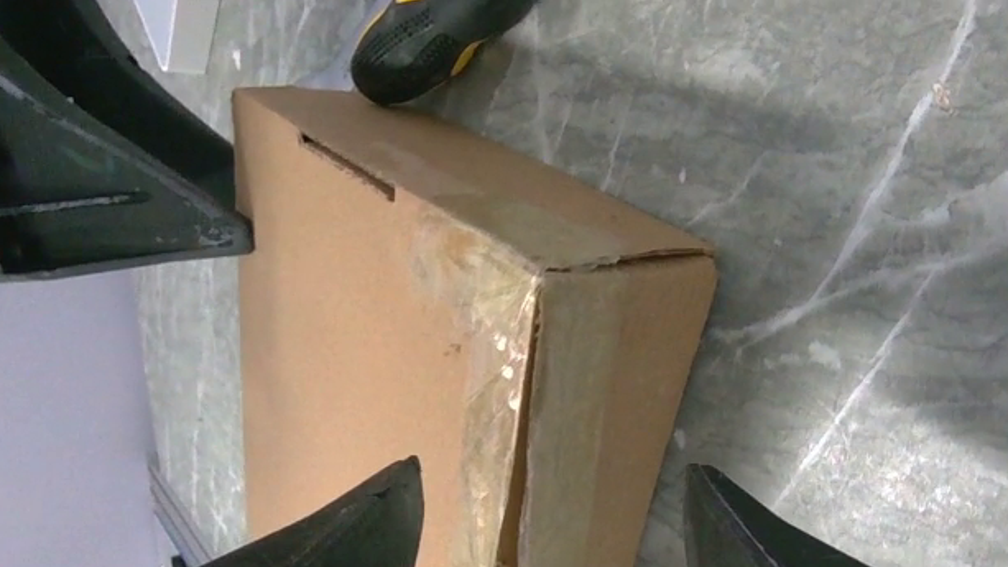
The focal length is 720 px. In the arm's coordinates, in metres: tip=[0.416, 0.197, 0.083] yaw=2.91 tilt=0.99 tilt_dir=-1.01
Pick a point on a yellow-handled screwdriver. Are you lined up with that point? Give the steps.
Yellow-handled screwdriver: at (426, 35)
Spot straight below the gripper: (749, 416)
Error right in the image ≈ -0.108 m
Error up in the image ≈ 0.108 m
Image right, in the arm's axes = (cos(yaw), sin(yaw)) = (cos(2.91), sin(2.91)) = (-0.973, 0.230)
Image up, in the arm's axes = (-sin(yaw), cos(yaw)) = (-0.230, -0.973)
Move = error right × image right + error up × image up = -0.108 × (-0.973, 0.230) + 0.108 × (-0.230, -0.973) = (0.080, -0.130) m
Goal = tip + move = (0.416, 0.197) + (0.080, -0.130) = (0.496, 0.067) m
Length of the move = √(0.080² + (-0.130)²) = 0.153 m
Lined up (within 0.02 m)? 0.153 ≥ 0.02, so no
